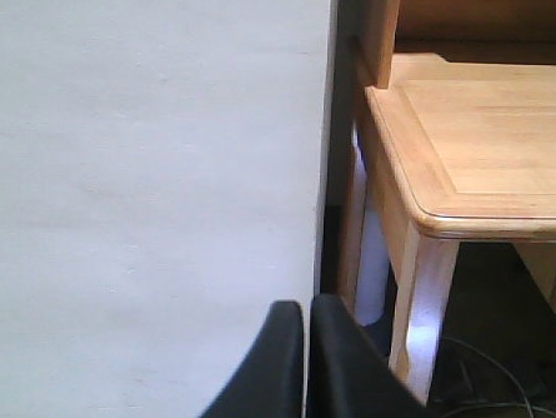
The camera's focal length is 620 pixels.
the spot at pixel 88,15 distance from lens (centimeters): 71.7
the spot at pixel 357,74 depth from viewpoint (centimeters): 83.2
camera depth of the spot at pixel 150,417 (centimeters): 106.9
